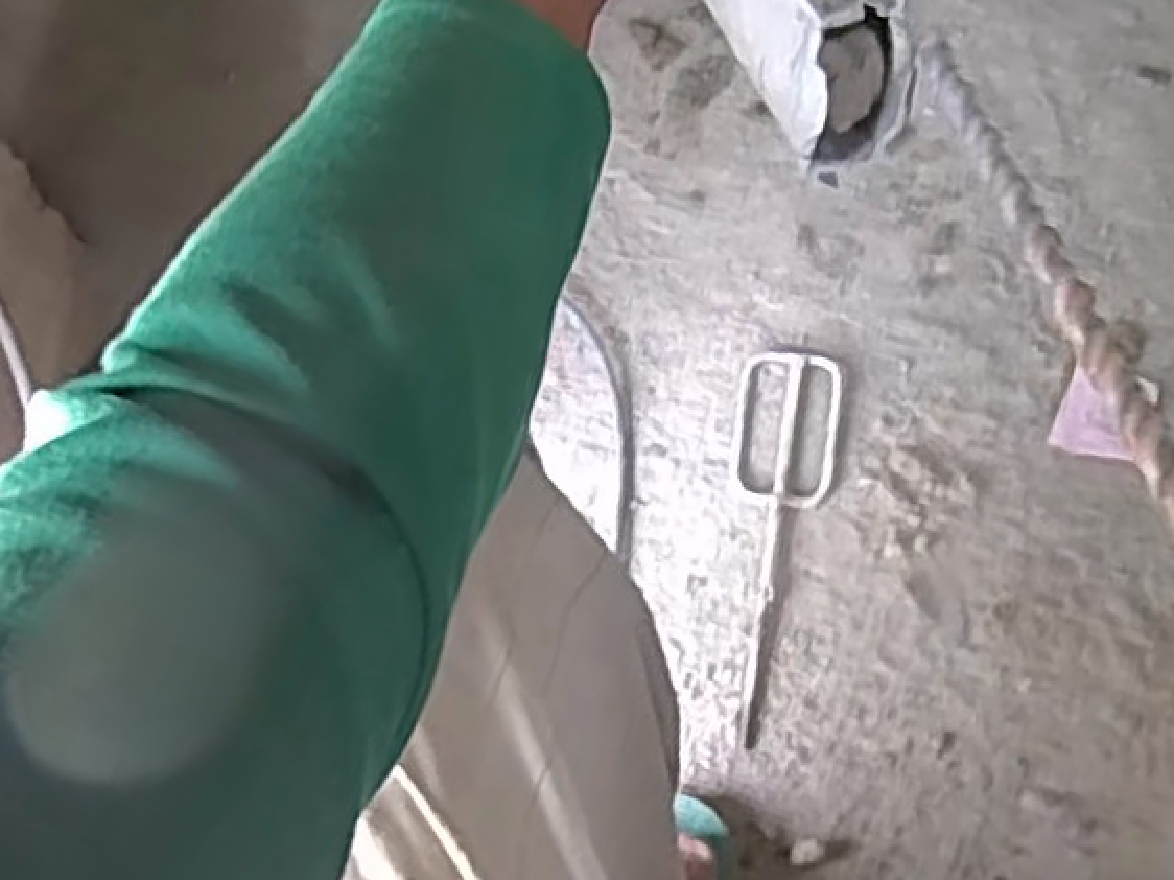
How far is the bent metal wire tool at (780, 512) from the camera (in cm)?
79.6
